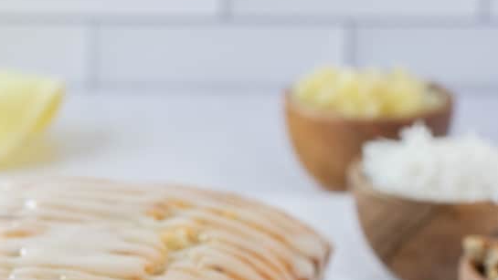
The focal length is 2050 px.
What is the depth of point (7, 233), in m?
0.837
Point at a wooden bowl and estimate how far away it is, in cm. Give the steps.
Location: (350, 135)
Edge pixels: (294, 147), (451, 115)
Span in the image = √((451 - 294)² + (147 - 115)²) = 160 px
Actual span ≈ 8.6 cm
Distance = focal length · actual span / span in the image = 2050 · 8.6 / 160 = 110.2 cm
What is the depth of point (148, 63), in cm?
128.9
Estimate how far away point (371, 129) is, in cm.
108.4
